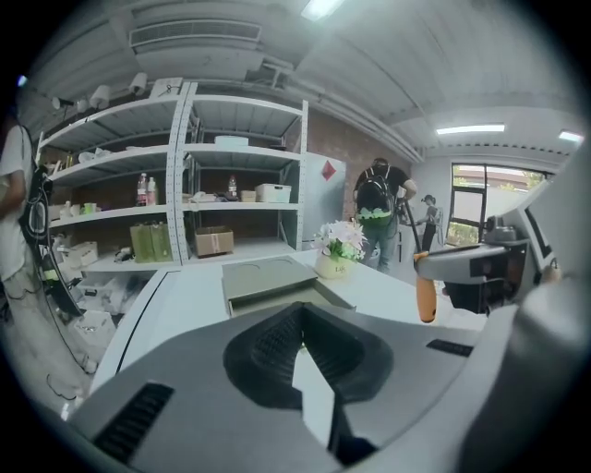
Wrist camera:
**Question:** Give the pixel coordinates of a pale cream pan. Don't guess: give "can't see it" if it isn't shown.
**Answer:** can't see it

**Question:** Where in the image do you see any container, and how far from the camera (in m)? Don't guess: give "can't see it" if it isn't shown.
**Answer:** (277, 282), 0.3 m

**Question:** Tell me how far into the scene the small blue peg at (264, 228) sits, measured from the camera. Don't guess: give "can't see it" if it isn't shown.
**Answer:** can't see it

